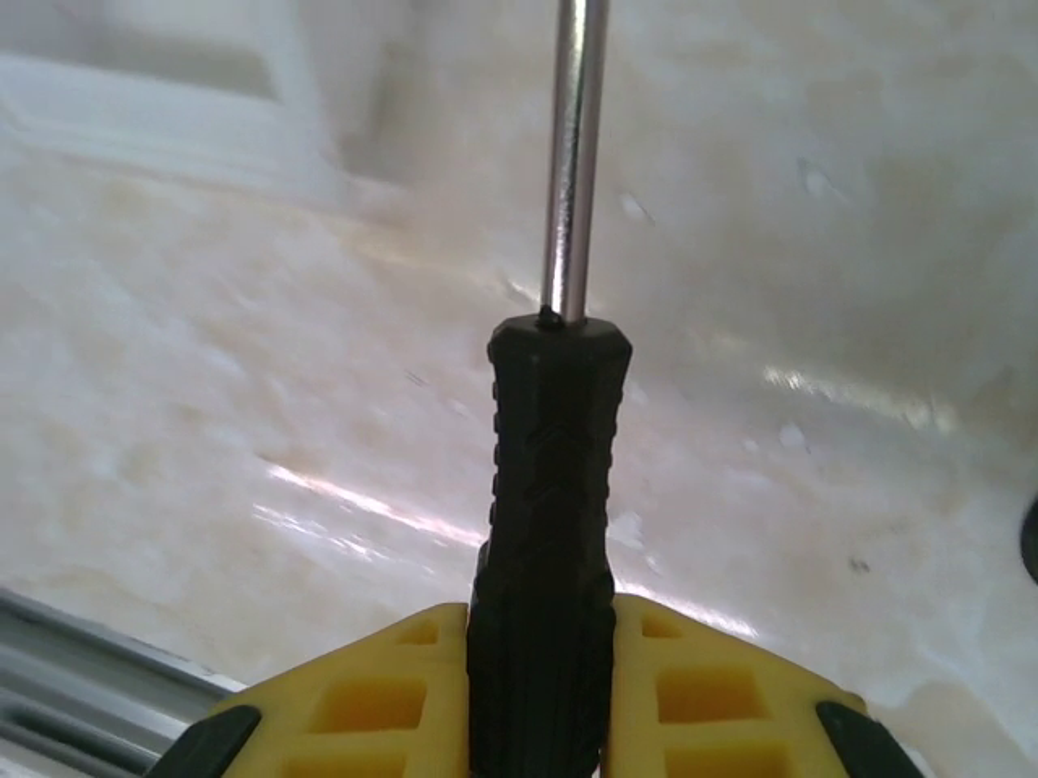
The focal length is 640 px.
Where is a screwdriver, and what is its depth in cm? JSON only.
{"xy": [542, 619], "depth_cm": 7.1}
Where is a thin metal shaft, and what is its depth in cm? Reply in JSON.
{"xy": [560, 274], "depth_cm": 7.0}
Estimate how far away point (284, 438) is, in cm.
21.6
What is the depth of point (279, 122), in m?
0.163
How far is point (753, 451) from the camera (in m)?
0.190
